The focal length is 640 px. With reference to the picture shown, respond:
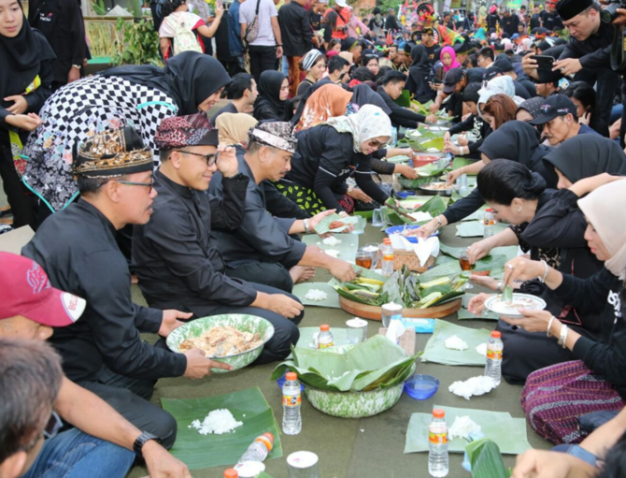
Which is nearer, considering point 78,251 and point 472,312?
point 78,251

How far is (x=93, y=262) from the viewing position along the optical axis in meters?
2.52

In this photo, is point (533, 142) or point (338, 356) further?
point (533, 142)

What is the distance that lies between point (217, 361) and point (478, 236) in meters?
3.26

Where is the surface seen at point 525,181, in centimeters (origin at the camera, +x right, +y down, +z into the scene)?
(128, -34, 388)

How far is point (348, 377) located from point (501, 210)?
67.9 inches

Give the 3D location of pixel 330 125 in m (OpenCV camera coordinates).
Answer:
(0.16, -1.02, 5.80)

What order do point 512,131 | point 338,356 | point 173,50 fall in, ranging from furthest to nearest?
1. point 173,50
2. point 512,131
3. point 338,356

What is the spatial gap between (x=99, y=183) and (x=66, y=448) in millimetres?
1048

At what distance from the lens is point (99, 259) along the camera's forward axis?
2537 mm

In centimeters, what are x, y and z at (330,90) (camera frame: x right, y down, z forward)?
(19, -159, 691)

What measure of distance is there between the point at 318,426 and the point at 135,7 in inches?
435

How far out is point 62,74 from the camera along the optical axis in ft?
19.9

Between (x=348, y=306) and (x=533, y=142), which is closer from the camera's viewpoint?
(x=348, y=306)

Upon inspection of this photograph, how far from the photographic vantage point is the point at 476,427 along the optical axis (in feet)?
9.09

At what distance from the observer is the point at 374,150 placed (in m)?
5.80

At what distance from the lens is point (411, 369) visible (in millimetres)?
3006

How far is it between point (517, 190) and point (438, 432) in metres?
1.84

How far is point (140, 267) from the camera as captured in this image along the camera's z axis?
3465 mm

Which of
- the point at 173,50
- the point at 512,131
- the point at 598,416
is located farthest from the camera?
the point at 173,50

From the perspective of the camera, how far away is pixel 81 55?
613 centimetres

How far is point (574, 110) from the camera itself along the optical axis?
505cm

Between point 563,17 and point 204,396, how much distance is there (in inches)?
181
